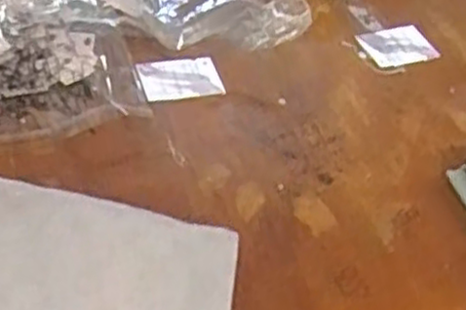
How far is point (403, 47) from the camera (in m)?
1.06
